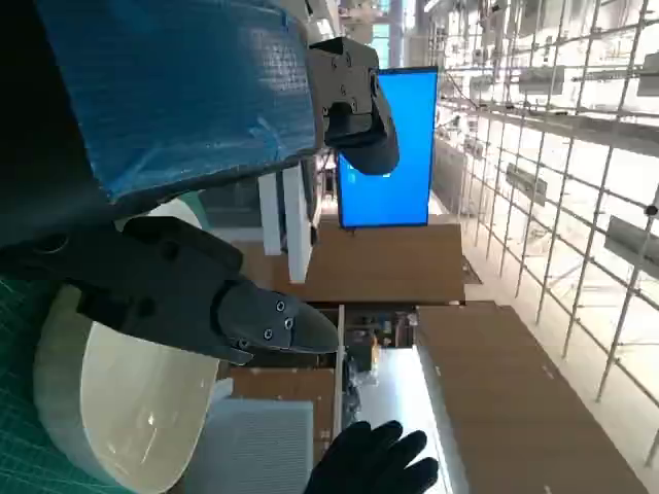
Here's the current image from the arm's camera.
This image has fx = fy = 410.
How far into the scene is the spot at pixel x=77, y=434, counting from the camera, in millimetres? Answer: 245 millimetres
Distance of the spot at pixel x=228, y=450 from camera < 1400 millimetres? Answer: Yes
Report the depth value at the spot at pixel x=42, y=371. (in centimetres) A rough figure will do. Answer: 25 centimetres
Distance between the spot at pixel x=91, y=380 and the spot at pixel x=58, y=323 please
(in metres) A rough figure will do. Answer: 0.08 metres
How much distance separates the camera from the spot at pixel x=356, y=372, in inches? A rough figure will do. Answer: 122 inches
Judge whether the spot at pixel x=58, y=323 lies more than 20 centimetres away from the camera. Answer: Yes
